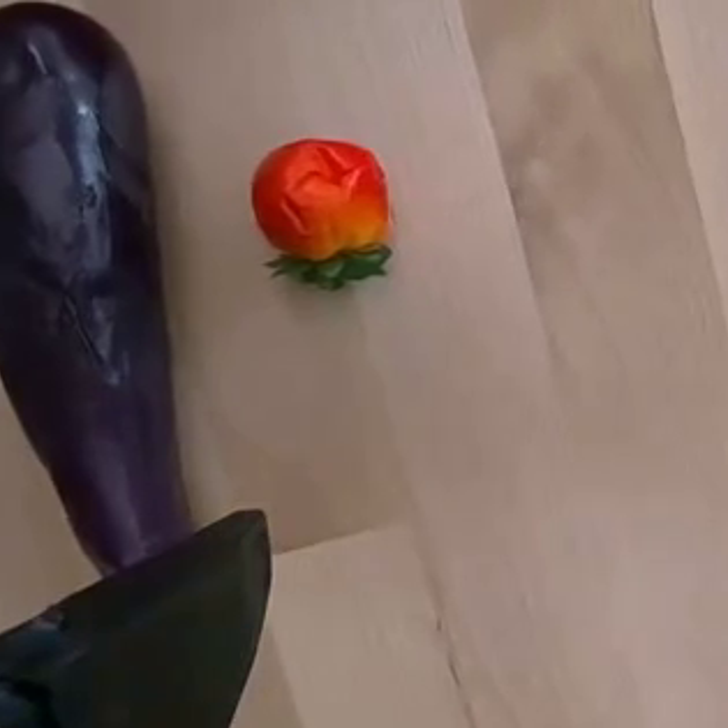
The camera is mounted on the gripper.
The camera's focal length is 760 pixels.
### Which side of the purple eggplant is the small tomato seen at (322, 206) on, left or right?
Right

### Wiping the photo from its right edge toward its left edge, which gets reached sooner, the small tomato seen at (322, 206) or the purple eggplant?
The small tomato

